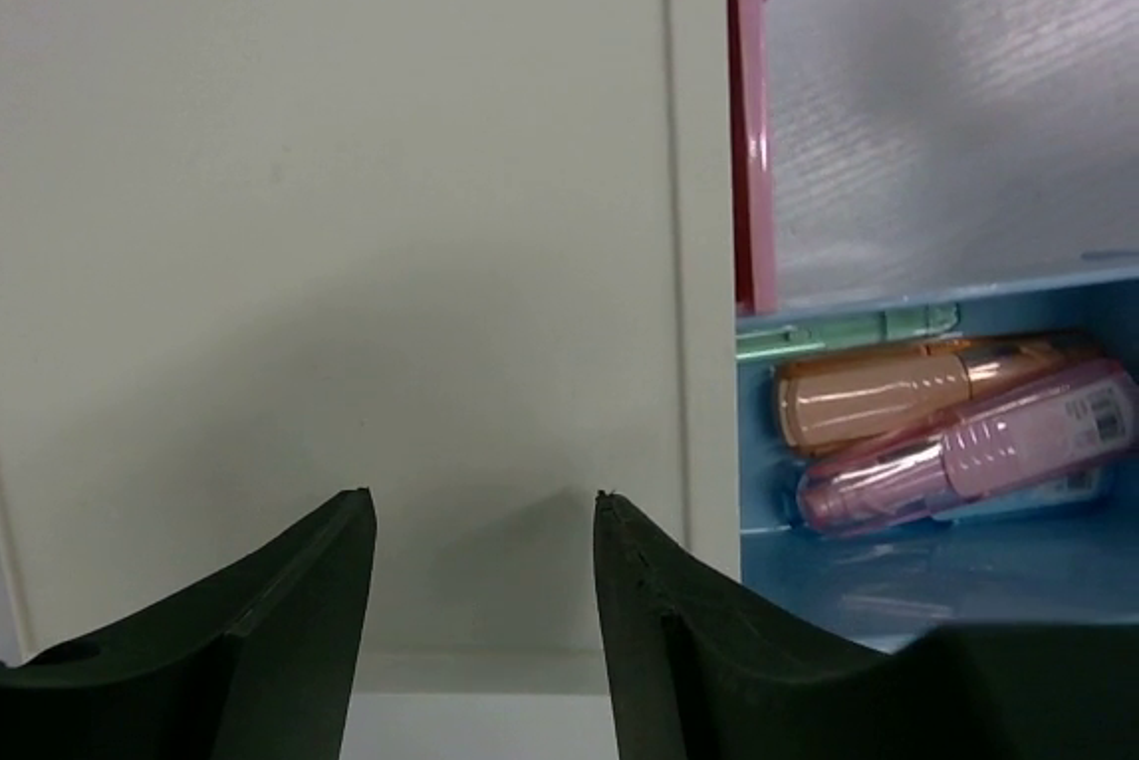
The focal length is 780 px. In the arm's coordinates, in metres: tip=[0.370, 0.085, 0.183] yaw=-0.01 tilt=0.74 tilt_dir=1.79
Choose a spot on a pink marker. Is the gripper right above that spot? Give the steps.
Pink marker: at (1066, 421)
Spot straight below the gripper: (492, 489)
Error right in the picture ≈ 0.135 m
Error up in the picture ≈ 0.008 m
Picture right, in the arm's axes = (cos(yaw), sin(yaw)) = (cos(-0.01), sin(-0.01)) = (1.000, -0.010)
Picture up, in the arm's axes = (-sin(yaw), cos(yaw)) = (0.010, 1.000)
Move = error right × picture right + error up × picture up = 0.135 × (1.000, -0.010) + 0.008 × (0.010, 1.000) = (0.135, 0.007) m
Target = tip + move = (0.370, 0.085) + (0.135, 0.007) = (0.505, 0.092) m
Length of the move = √(0.135² + 0.007²) = 0.135 m
Lined up (within 0.02 m)? 0.135 ≥ 0.02, so no
